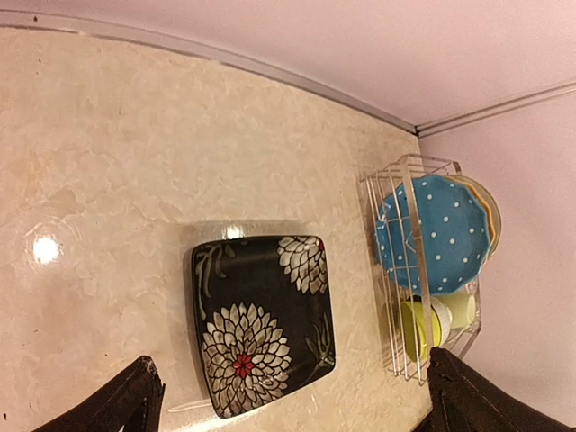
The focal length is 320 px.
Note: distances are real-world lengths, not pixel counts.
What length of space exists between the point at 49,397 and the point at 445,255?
0.55 meters

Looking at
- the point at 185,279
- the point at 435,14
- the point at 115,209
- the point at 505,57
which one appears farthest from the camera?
the point at 505,57

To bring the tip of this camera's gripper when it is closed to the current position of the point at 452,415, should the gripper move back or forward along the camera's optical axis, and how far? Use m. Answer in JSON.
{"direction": "back", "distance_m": 0.018}

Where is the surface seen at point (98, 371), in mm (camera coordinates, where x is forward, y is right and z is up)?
(233, -176, -143)

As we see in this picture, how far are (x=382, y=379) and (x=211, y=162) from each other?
47.5 cm

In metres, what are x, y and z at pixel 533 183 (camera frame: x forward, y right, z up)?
(0.622, 0.603, 0.082)

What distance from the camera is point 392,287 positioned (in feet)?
1.88

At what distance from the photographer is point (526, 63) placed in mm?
463

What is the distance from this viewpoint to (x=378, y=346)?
0.52 metres

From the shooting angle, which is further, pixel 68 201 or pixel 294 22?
pixel 294 22

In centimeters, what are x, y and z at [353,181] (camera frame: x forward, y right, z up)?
(54.1, 11.1, 6.1)

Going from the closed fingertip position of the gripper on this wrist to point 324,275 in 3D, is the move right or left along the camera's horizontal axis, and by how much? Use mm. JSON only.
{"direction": "right", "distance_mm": 46}

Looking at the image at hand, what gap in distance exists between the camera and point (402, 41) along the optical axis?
1.401ft

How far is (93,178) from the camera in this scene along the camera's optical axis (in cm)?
26.3

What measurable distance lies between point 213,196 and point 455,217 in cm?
36.7

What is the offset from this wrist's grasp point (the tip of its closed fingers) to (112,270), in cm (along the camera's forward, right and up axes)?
(17.0, -16.6, 0.0)

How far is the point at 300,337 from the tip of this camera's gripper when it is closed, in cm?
31.4

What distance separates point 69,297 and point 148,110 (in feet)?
0.68

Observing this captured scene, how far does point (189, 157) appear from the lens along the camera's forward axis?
339 mm

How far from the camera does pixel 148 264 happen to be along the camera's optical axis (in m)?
0.29

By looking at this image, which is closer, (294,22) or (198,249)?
(198,249)

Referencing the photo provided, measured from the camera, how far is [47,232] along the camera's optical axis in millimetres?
226

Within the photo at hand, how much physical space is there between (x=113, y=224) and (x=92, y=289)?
2.56 inches

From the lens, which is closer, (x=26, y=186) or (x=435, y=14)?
(x=26, y=186)

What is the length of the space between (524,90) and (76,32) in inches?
34.45

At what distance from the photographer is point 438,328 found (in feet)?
1.52

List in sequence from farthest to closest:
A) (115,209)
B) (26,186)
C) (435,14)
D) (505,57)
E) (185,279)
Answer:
1. (505,57)
2. (435,14)
3. (185,279)
4. (115,209)
5. (26,186)
